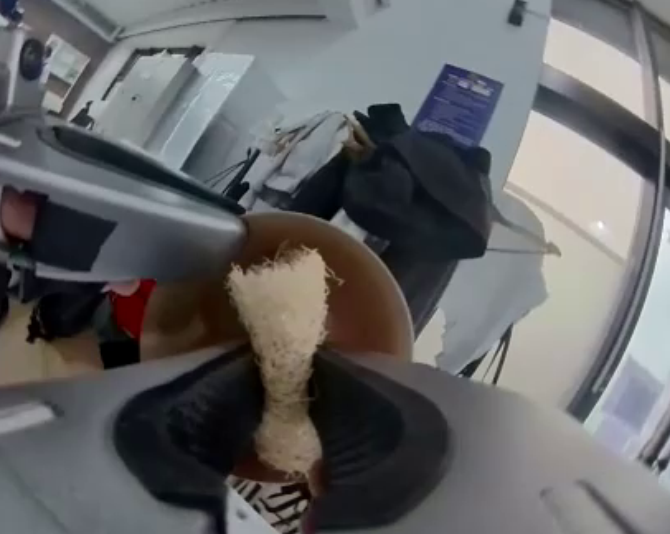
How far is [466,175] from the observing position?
1.885 feet

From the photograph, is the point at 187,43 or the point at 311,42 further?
the point at 187,43

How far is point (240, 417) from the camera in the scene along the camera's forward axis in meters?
0.090

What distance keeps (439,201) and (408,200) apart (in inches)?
2.62

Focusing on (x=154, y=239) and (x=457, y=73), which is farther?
(x=457, y=73)

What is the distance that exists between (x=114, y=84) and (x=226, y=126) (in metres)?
4.616

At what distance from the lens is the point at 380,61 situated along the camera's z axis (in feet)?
3.384

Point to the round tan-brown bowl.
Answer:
(367, 281)

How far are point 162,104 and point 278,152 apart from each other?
2.845 feet

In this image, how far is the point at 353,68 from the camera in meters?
1.068

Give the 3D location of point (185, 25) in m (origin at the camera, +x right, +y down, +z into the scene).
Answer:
(-1.620, -2.712, 1.640)

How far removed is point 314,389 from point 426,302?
1.643 feet

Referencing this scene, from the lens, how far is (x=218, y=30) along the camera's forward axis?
1.481m

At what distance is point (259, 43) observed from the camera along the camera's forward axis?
1297mm

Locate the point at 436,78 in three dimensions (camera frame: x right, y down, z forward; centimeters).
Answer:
(52.1, -85.9, 94.4)

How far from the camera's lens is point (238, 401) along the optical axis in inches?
3.45

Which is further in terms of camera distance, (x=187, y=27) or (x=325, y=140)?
(x=187, y=27)

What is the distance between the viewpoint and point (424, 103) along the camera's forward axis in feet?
3.131
